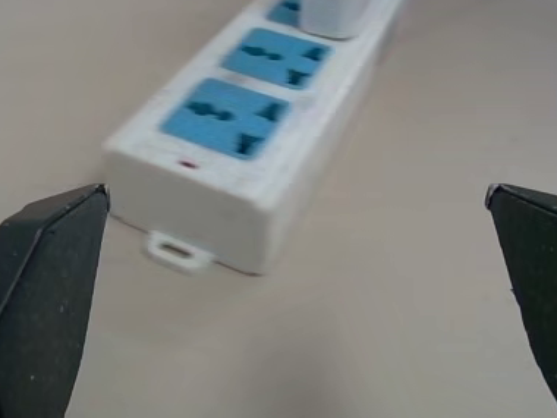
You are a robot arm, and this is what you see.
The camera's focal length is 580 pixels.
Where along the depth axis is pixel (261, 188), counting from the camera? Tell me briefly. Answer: Its depth is about 0.168m.
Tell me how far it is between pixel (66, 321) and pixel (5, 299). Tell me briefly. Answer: Close to 0.018m.
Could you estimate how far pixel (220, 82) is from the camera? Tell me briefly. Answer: About 0.202m from the camera.
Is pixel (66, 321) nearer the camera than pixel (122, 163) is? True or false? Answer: true
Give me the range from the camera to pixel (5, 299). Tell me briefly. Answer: Roughly 0.064m.
